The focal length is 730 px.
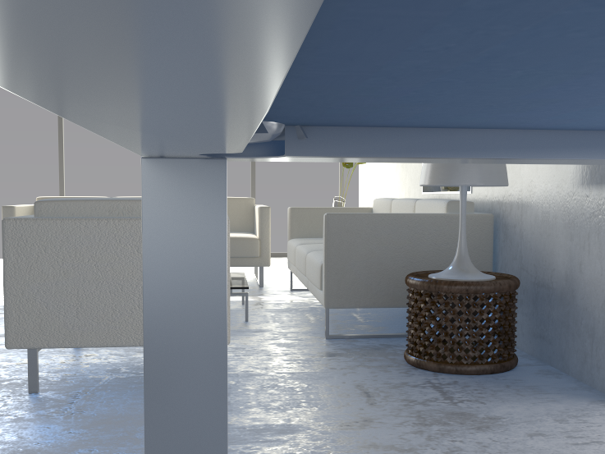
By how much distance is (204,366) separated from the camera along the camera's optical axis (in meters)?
0.89

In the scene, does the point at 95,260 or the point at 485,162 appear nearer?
the point at 485,162

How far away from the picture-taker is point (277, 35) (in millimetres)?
212

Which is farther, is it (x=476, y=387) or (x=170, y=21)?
(x=476, y=387)

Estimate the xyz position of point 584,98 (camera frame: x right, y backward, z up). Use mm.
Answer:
(235, -607, 107)

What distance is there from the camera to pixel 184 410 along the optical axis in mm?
893

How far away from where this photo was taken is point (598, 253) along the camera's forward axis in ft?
8.25

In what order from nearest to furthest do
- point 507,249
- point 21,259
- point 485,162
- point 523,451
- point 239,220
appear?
point 485,162
point 523,451
point 21,259
point 507,249
point 239,220

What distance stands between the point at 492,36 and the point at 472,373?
8.14 ft

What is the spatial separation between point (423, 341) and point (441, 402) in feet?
1.55

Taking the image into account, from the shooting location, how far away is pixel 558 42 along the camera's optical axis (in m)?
0.39

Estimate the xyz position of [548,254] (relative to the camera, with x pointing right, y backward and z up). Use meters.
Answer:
(0.98, -2.90, -0.11)

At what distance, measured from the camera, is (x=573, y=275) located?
2695mm

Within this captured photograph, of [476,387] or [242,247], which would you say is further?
[242,247]

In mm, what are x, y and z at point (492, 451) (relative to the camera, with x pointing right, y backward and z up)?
(504, -1904, -593)

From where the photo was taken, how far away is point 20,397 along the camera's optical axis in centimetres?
240

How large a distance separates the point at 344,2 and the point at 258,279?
5410mm

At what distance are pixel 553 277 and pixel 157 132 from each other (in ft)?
8.45

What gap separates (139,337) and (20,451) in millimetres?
634

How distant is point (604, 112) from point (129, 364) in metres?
2.48

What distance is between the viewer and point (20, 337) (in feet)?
7.95

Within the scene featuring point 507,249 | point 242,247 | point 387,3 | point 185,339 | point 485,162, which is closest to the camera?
point 387,3

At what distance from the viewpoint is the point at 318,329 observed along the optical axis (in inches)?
143
